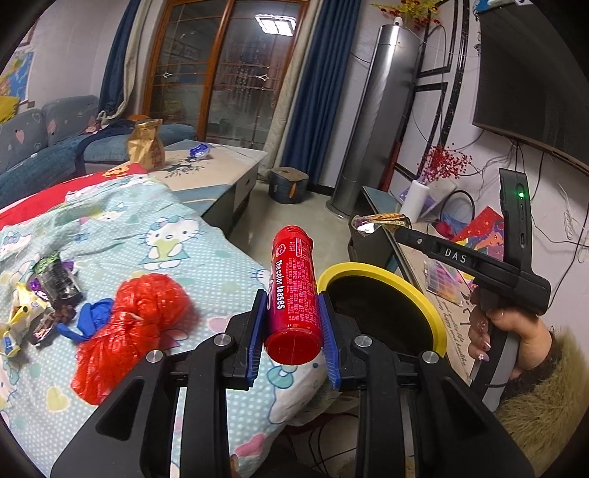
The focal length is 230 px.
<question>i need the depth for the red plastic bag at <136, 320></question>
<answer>14.8 centimetres from the camera.</answer>
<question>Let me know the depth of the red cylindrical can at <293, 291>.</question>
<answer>The camera is 10.7 centimetres from the red cylindrical can at <293, 291>.</answer>
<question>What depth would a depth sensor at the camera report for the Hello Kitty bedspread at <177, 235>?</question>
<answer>About 30.7 centimetres from the camera.</answer>
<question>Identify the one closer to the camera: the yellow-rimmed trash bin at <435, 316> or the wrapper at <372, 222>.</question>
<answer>I'd say the wrapper.</answer>
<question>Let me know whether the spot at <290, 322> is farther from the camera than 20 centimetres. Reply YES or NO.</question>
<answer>NO</answer>
